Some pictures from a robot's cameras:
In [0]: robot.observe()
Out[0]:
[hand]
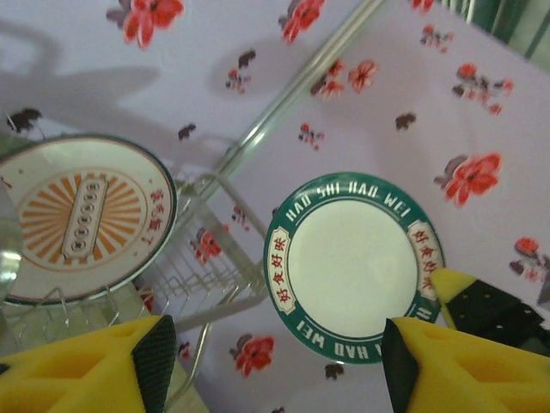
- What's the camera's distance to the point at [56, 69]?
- around 0.423 metres
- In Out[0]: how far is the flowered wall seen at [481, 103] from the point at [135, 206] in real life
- around 0.637 metres
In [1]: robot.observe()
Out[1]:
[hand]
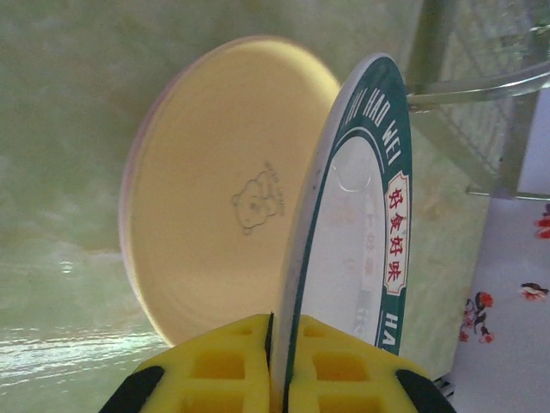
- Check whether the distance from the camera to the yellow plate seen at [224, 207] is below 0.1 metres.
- no
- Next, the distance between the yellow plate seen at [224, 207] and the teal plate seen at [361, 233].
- around 0.094 metres
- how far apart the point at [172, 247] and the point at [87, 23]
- around 0.121 metres
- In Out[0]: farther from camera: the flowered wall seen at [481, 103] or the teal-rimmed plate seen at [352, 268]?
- the flowered wall
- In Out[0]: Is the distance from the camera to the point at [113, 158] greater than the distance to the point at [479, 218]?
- no
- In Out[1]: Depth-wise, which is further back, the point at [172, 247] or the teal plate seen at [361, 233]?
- the point at [172, 247]
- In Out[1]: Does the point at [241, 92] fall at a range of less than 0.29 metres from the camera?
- yes
